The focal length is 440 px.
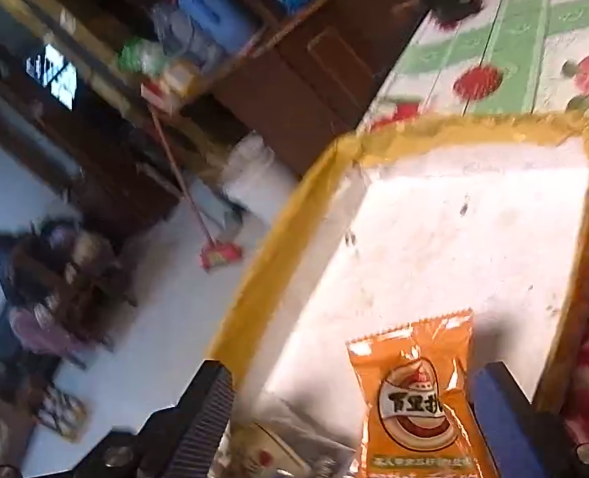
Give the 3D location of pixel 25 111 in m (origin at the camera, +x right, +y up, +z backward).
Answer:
(-2.275, 1.066, -3.057)

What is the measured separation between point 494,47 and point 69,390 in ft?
12.71

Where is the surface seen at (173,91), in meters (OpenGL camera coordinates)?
(-0.540, 0.640, -1.789)

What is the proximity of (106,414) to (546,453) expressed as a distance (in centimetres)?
285.9

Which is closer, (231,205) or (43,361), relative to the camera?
(231,205)

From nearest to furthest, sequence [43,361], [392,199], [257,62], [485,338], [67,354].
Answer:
[485,338], [392,199], [257,62], [67,354], [43,361]

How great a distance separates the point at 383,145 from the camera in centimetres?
28.0

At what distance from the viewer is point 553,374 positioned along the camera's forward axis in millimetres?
123

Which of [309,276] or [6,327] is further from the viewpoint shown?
[6,327]

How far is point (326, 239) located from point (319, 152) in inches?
54.98

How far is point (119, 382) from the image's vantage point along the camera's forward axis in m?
2.52

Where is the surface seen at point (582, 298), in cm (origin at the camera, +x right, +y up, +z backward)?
(11.0, -2.3, -14.1)

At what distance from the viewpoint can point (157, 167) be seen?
3.40 meters

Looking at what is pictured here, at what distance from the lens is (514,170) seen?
0.22 meters

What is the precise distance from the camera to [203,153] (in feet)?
7.12

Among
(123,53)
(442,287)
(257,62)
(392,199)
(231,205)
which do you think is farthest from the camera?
(231,205)

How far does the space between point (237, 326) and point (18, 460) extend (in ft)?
14.26

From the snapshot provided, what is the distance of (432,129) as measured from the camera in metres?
0.25

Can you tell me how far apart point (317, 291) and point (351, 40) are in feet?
3.98

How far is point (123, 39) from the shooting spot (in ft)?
5.89

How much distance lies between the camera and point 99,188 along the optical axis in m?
3.74

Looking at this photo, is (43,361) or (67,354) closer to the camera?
(67,354)

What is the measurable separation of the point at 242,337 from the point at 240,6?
4.779 ft
